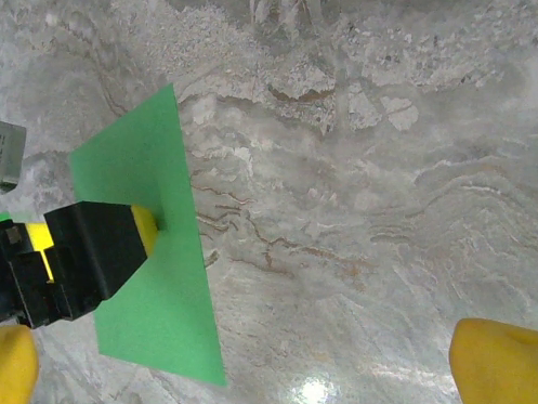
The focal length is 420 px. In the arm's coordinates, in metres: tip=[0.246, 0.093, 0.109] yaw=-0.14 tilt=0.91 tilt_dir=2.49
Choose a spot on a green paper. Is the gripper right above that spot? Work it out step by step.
Green paper: pixel (157, 323)
Where the gripper would land: (437, 267)
Offset right in the image ~ -0.208 m
Offset up in the image ~ -0.078 m
Image right, in the arm's axes = (cos(yaw), sin(yaw)) = (cos(-0.14), sin(-0.14)) = (0.990, -0.140)
Image up, in the arm's axes = (-sin(yaw), cos(yaw)) = (0.140, 0.990)
Move = offset right * image right + offset up * image up = -0.208 * (0.990, -0.140) + (-0.078) * (0.140, 0.990) = (-0.217, -0.048) m
Goal = tip + move = (0.246, 0.093) + (-0.217, -0.048) = (0.029, 0.045) m
Distance to move = sqrt((-0.217)**2 + (-0.048)**2) = 0.222 m
Lined up (within 0.02 m)? 0.222 >= 0.02, so no
